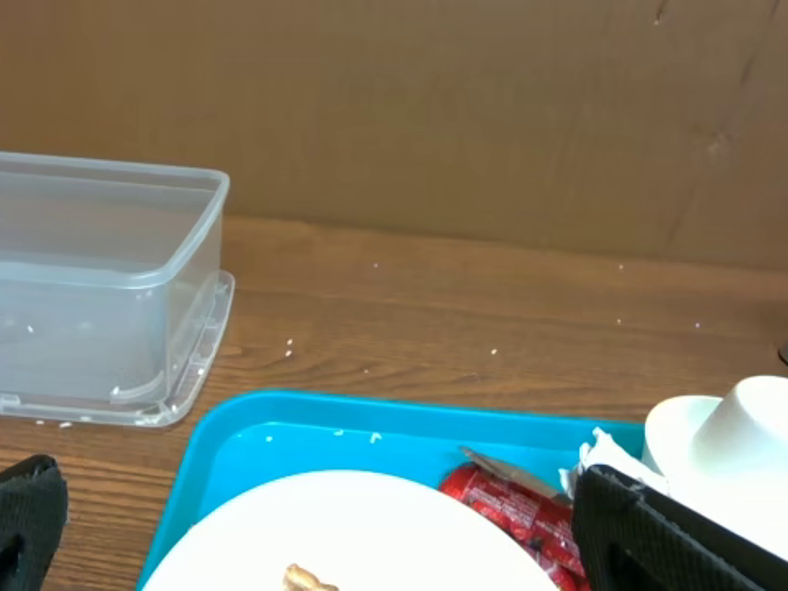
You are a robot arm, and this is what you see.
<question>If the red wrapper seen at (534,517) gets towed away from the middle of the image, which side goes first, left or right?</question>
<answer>Right.</answer>
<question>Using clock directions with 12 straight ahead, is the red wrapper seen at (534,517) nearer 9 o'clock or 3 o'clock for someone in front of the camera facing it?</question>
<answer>9 o'clock.</answer>
